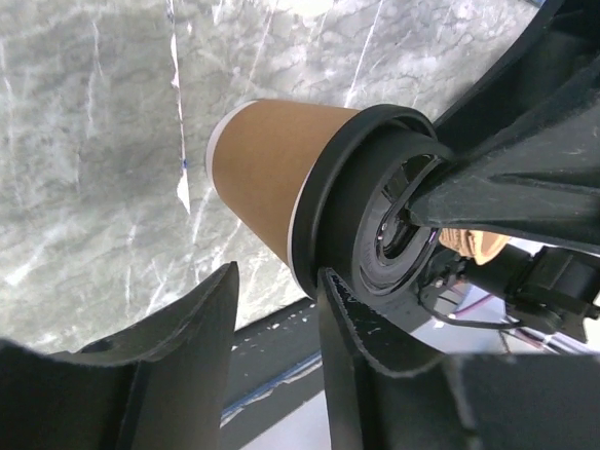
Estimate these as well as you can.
What's the camera depth reading for point x=526, y=263?
Answer: 43.8 cm or so.
Need the farther of point x=427, y=62 and point x=346, y=228 from the camera.
Answer: Looks like point x=427, y=62.
Of the two, point x=139, y=152 and point x=300, y=258, which is closest to the camera?
Answer: Point x=300, y=258.
Tell me how far into the scene point x=113, y=32 sits, measured from the camera.
Answer: Point x=113, y=32 sits about 16.3 cm away.
How far off is point x=217, y=418 from whoever took this picture?
Answer: The depth is 11.2 cm.
what's the real distance point x=217, y=418 to point x=113, y=32
Answer: Best guess: 15.3 cm.
